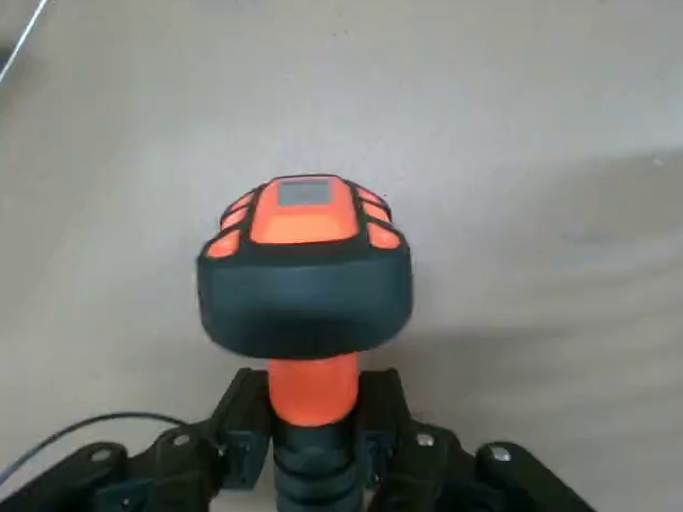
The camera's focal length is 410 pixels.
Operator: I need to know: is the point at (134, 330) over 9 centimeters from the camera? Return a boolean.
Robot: true
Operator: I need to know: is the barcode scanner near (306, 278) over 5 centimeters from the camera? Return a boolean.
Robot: true
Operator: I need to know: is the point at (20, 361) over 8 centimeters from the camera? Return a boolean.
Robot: true
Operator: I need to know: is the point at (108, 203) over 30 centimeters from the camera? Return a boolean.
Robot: false
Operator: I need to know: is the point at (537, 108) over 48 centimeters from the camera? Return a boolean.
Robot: false
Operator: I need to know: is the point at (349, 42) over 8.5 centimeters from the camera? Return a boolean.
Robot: true
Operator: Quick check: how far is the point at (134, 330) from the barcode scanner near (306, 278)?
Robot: 15.6 centimeters
